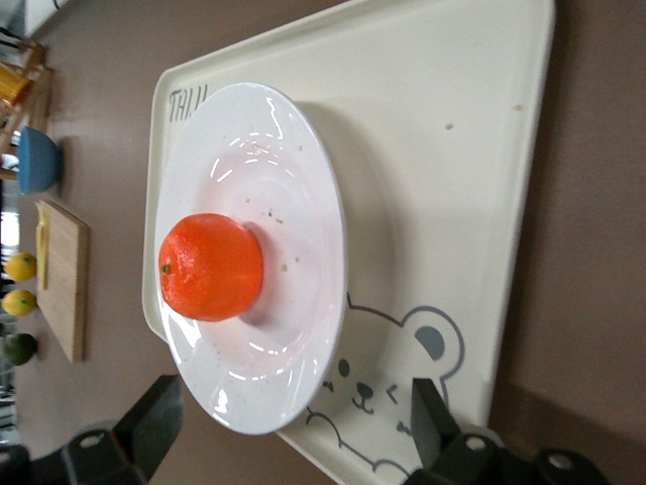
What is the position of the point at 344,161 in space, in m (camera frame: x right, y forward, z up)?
(0.011, 0.229, 0.049)

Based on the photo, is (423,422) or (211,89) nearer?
(423,422)

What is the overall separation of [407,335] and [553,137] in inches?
4.34

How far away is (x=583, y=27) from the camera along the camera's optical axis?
0.145 metres

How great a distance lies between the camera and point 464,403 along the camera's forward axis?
0.175m

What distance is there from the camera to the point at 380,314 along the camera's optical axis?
0.688 ft

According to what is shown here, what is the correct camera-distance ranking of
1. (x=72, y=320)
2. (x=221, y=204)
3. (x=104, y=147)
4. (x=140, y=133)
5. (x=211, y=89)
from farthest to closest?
(x=72, y=320) → (x=104, y=147) → (x=140, y=133) → (x=211, y=89) → (x=221, y=204)

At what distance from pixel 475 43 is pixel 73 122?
0.746m

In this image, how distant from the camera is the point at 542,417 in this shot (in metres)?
0.155

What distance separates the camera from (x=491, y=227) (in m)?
0.168

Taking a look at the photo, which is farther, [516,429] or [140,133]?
[140,133]

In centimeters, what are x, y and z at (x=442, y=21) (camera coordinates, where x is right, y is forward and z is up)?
(5.6, 18.5, 10.6)

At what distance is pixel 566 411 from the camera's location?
5.87 inches

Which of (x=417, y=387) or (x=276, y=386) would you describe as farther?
(x=276, y=386)

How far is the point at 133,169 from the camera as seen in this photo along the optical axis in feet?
1.565

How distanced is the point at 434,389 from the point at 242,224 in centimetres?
17.7

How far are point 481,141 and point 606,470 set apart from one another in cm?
13.5

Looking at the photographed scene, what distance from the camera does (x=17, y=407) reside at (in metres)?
1.203

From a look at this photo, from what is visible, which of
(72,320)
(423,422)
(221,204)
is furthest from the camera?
(72,320)

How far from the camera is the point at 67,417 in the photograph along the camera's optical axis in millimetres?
738

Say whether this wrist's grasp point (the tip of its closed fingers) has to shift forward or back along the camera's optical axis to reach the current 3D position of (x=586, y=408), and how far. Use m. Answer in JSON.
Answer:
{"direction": "back", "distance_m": 0.019}

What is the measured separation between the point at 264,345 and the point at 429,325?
0.384ft

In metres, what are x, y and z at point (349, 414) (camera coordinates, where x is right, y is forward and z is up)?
(0.014, 0.225, -0.098)

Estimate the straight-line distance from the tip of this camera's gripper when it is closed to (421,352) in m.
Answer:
0.064

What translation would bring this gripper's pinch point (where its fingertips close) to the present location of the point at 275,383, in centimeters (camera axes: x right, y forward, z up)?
(-2.0, 7.3, -2.5)

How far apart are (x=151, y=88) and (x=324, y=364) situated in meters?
0.388

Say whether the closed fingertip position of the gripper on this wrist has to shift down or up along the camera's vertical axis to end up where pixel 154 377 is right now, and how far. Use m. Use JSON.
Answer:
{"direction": "down", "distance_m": 0.089}
